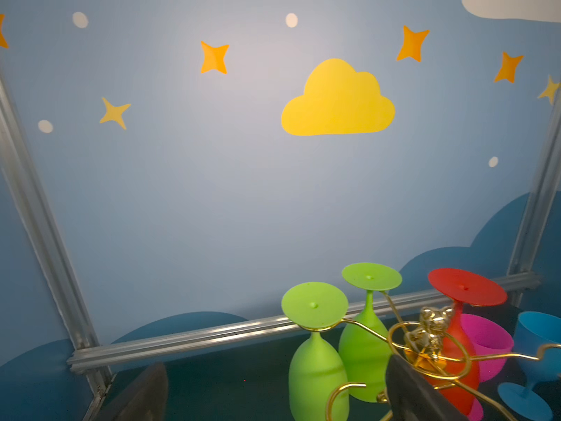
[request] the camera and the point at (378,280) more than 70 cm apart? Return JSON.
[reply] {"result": false}
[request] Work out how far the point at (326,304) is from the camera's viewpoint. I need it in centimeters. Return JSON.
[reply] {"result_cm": 25.5}
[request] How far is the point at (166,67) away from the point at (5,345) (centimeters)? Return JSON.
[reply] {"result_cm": 50.5}
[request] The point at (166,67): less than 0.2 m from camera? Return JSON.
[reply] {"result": false}
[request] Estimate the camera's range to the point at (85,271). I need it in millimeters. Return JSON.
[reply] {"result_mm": 482}
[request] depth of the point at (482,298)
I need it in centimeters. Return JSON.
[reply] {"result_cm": 25.9}
